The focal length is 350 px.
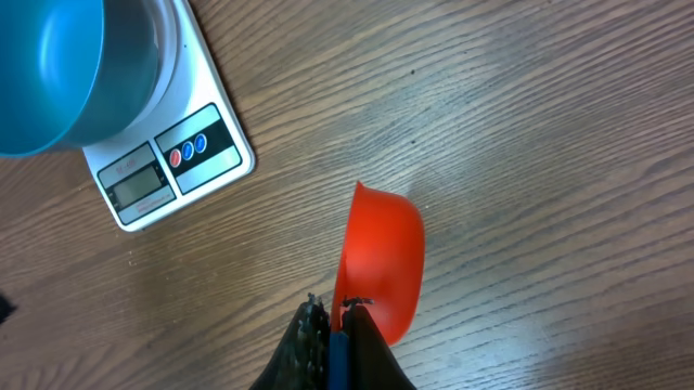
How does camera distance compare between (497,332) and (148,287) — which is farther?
(148,287)

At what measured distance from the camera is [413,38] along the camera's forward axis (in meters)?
0.26

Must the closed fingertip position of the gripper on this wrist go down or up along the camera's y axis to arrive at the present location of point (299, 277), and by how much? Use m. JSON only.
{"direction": "down", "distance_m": 0.036}

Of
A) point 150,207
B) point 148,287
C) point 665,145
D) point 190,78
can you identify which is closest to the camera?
point 665,145

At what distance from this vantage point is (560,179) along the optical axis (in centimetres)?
23.8

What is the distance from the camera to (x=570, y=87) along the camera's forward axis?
0.23m

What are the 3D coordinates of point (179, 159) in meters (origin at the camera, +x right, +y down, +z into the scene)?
(-0.140, -0.029, 0.299)

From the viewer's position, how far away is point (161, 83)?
279mm

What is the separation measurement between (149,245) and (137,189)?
0.06m

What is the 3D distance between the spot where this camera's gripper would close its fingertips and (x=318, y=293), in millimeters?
203

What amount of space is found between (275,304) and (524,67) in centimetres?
26.5

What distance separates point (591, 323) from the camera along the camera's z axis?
0.779ft

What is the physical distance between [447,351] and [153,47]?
0.32 metres

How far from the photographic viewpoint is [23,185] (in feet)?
1.24

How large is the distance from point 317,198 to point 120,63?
0.16 m

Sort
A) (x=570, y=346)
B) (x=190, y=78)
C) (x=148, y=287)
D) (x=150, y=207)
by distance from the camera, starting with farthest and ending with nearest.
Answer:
(x=148, y=287), (x=150, y=207), (x=190, y=78), (x=570, y=346)

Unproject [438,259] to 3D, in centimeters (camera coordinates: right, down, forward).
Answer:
(7.1, 4.9, 26.3)

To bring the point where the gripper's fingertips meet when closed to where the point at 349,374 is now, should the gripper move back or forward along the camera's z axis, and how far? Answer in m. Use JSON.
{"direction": "back", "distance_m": 0.027}

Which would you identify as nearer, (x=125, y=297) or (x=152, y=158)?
(x=152, y=158)

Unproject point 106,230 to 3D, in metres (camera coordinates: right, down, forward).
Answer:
(-0.237, 0.037, 0.350)

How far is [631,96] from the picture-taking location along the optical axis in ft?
0.73

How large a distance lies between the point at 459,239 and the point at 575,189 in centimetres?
8.3

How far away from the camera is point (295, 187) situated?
0.956ft

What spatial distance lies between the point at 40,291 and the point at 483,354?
45.1cm

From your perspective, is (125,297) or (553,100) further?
(125,297)

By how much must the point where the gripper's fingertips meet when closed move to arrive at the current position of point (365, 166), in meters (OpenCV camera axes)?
(0.017, -0.056, 0.179)

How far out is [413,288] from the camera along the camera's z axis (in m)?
0.13
